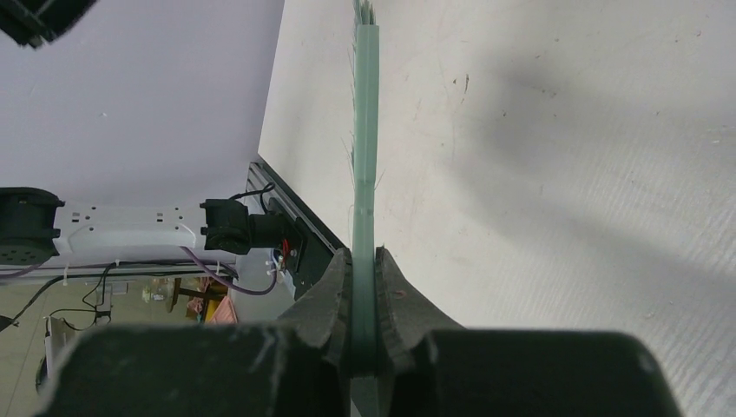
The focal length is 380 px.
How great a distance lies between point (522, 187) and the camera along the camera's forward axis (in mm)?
287

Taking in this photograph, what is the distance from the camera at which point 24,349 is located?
2.512 meters

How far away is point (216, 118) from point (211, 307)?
114.72 inches

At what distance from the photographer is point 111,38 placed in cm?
72.1

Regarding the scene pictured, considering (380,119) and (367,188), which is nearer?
(367,188)

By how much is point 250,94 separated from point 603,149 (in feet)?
2.626

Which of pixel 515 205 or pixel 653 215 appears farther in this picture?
pixel 515 205

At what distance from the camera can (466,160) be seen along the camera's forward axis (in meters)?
0.337

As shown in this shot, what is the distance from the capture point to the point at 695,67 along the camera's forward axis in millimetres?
201

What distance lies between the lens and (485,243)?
314 mm

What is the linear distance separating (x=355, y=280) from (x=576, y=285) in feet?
0.658

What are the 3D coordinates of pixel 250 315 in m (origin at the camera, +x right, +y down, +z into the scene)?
(-0.270, 0.253, 0.874)

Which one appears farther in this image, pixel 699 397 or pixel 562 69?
pixel 562 69

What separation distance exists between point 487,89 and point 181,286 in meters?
3.159

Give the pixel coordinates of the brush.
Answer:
(365, 130)

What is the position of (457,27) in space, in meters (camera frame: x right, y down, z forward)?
(0.089, -0.172, 0.355)

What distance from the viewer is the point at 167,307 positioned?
2.819 metres

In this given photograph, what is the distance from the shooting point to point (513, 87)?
298 mm
